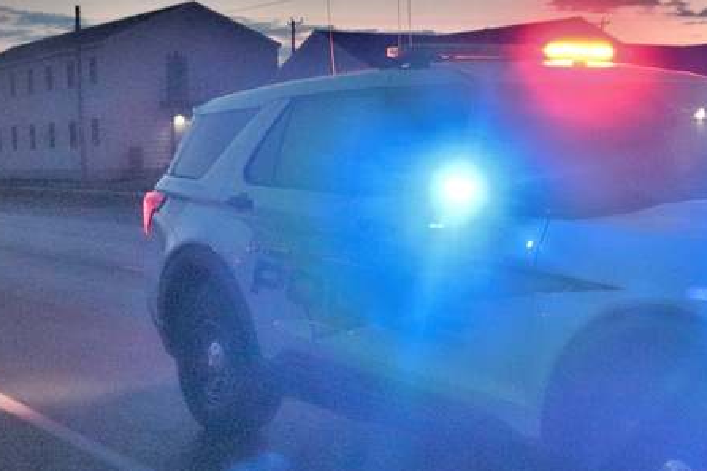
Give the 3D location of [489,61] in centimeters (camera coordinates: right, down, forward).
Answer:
(59, -75, 602)

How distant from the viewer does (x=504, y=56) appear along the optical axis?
611 centimetres

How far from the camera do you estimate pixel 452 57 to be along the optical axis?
20.0ft

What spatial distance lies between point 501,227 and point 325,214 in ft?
4.13

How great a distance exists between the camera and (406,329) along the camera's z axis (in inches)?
222

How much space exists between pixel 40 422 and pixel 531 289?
4032 millimetres

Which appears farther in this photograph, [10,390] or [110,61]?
[110,61]

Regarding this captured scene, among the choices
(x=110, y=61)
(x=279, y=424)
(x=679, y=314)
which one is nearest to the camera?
(x=679, y=314)

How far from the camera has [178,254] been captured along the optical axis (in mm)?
7523

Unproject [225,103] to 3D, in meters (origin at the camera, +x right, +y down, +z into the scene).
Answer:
(-0.70, -0.72, 7.60)

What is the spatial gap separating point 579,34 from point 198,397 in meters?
2.86

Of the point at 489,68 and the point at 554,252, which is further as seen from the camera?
the point at 489,68

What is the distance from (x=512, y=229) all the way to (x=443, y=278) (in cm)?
44

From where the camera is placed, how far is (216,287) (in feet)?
23.7

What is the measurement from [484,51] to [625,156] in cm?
100

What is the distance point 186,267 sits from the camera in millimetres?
7487

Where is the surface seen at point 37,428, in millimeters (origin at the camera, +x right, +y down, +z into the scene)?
(-1809, 1107, 7873)

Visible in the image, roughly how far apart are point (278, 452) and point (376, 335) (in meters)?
1.66

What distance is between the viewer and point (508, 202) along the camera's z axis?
5.17 meters

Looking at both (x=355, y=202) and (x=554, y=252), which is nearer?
(x=554, y=252)

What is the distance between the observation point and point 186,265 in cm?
748

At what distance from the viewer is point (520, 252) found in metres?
5.05

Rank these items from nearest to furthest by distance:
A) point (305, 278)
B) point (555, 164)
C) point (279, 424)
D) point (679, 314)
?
1. point (679, 314)
2. point (555, 164)
3. point (305, 278)
4. point (279, 424)
